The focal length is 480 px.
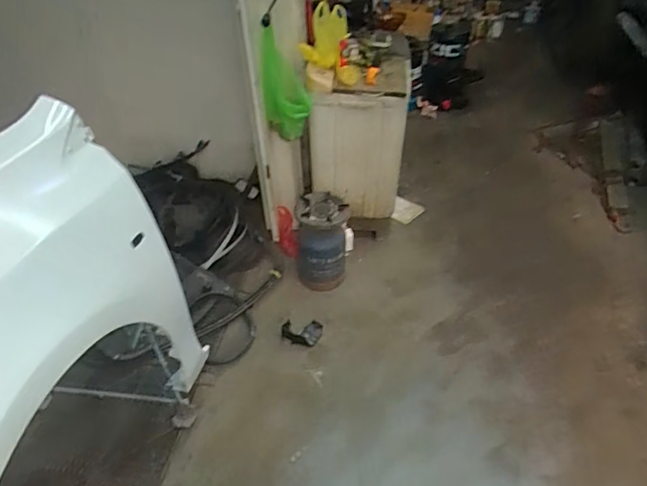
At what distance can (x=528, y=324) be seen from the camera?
1.838 meters

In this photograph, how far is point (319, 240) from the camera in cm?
179.6

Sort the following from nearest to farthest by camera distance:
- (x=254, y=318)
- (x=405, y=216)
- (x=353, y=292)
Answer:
(x=254, y=318) < (x=353, y=292) < (x=405, y=216)

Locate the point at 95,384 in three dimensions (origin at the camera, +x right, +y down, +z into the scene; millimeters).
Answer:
(-741, 459, 1544)

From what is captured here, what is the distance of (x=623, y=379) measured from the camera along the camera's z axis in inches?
66.67

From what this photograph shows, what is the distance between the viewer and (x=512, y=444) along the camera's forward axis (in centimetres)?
148.2

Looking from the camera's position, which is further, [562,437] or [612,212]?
[612,212]

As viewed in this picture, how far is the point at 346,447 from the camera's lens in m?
1.485

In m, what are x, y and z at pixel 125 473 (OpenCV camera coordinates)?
(-0.603, 0.703, 1.451)

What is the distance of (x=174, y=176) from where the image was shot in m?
2.438

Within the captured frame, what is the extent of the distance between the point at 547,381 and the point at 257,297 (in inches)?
43.79

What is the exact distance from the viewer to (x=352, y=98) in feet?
5.543

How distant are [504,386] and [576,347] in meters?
0.364

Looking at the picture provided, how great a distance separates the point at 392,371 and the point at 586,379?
68.6cm

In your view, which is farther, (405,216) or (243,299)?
(405,216)

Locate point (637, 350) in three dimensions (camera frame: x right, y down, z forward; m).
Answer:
(1.167, 0.400, 1.767)

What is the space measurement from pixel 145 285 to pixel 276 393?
30.23 inches

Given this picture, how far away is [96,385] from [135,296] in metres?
0.705

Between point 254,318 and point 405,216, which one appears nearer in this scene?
point 254,318

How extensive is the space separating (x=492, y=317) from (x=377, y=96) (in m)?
0.946

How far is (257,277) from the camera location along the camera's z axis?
1.943 m

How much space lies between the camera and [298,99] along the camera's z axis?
170.8 cm

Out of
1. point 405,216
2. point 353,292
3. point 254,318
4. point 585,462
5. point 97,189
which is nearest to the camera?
point 97,189
